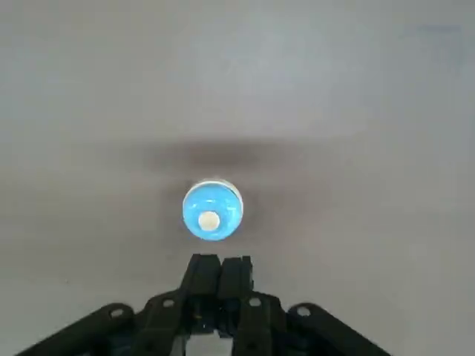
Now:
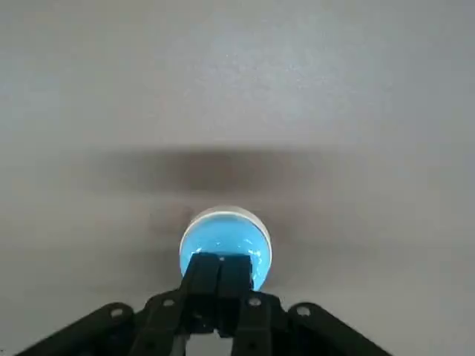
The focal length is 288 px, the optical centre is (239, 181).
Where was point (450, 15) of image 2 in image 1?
[355, 57]
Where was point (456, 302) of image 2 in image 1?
[365, 243]
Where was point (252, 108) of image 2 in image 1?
[230, 115]
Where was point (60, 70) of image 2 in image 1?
[105, 89]
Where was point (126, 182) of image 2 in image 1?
[148, 162]
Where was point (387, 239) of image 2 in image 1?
[319, 201]
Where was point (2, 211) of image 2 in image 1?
[66, 180]
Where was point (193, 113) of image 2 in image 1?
[191, 118]
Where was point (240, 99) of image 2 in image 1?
[222, 108]
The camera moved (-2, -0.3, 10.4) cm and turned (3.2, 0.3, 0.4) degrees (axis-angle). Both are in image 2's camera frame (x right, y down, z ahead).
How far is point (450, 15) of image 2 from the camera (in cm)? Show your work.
In image 1: (355, 57)
Lens distortion: small
With the camera's turn undone = (355, 57) rotated by (-3.2, -0.3, -0.4) degrees = (350, 75)
Parallax in x = 350 − 450 = -100 px
Pixels from centre = 350 − 239 = 111 px
Depth = (focal length × move right − pixels from centre × move ahead) ÷ parallax = (288 × (-2) − 111 × 10.4) ÷ (-100) = (-576 − 1154.4) ÷ (-100) = -1730.4 ÷ (-100) = 17.3 cm
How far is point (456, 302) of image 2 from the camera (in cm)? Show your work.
In image 1: (365, 243)
Lens distortion: small
With the camera's turn undone = (365, 243) rotated by (-3.2, -0.3, -0.4) degrees = (365, 259)
Parallax in x = 365 − 456 = -91 px
Pixels from centre = 365 − 239 = 126 px
Depth = (focal length × move right − pixels from centre × move ahead) ÷ parallax = (288 × (-2) − 126 × 10.4) ÷ (-91) = (-576 − 1310.4) ÷ (-91) = -1886.4 ÷ (-91) = 20.7 cm
